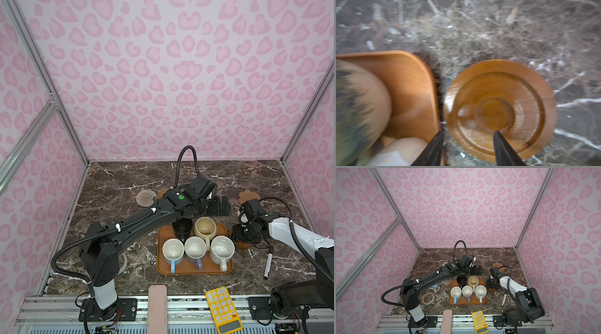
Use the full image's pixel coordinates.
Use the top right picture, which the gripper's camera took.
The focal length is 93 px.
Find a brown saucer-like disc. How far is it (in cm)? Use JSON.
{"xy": [500, 109], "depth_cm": 9.6}
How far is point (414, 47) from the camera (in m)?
0.11
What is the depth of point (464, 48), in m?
0.10
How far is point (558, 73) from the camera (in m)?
0.08
